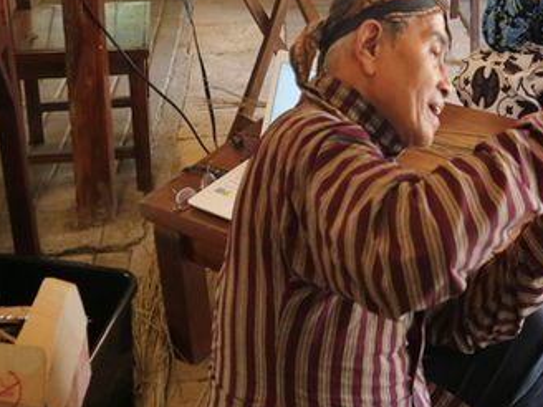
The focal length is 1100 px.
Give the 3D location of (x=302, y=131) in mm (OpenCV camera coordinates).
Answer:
(34, -79, 1210)

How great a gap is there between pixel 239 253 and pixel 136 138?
1.95 m

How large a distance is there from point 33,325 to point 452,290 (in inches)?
28.6

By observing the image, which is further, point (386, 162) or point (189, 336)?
point (189, 336)

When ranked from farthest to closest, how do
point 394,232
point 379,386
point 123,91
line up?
1. point 123,91
2. point 379,386
3. point 394,232

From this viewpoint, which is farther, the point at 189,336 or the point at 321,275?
the point at 189,336

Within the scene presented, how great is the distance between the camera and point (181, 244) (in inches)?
87.1

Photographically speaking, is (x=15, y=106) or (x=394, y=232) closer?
(x=394, y=232)

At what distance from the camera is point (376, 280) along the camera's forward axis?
1124mm

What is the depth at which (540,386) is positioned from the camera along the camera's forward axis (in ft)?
5.34

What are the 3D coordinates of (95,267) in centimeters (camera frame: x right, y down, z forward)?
(-35, 13, 226)

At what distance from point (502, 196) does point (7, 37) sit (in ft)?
4.70

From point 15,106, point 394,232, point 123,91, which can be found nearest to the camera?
point 394,232

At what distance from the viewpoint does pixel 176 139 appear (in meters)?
3.58

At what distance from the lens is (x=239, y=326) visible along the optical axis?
132 cm

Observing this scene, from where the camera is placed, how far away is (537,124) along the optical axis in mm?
1167

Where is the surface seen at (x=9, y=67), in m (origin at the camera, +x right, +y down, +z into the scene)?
(-0.54, -0.28, 2.34)

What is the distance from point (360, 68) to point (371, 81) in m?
0.02

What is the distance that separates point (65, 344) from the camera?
166 centimetres

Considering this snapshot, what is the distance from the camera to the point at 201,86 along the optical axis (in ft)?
13.2

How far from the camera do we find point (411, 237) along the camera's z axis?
110 cm

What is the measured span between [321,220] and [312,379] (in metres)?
0.25

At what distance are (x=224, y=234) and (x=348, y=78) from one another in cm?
84
